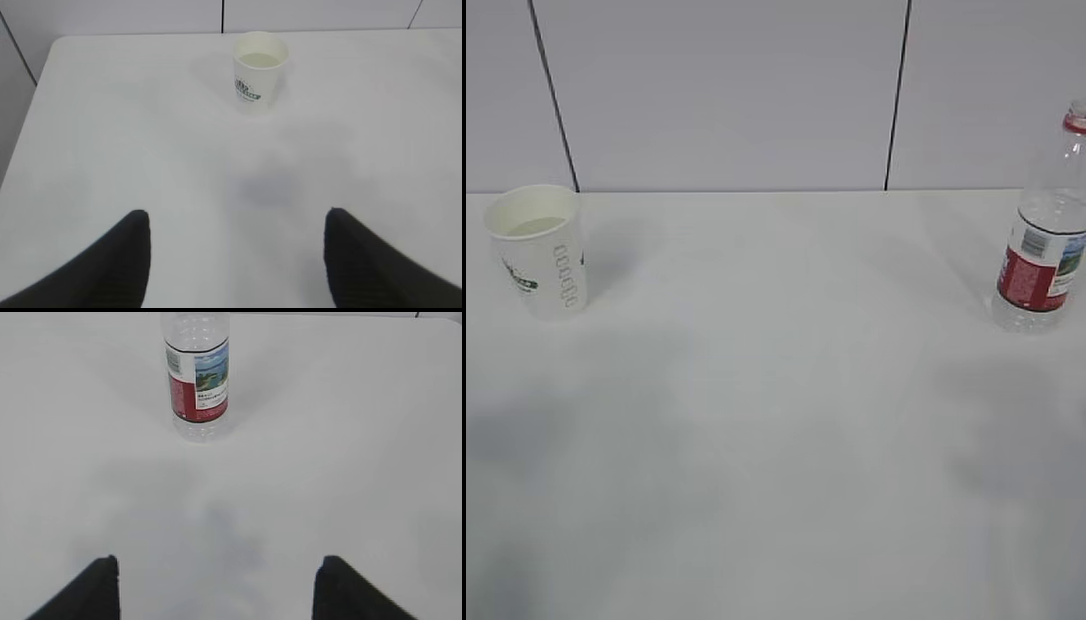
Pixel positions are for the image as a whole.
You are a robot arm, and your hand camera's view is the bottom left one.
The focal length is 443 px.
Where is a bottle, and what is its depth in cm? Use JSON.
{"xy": [196, 361], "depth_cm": 41.1}
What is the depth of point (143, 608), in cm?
38.1
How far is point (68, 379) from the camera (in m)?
0.571
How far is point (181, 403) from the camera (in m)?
0.460
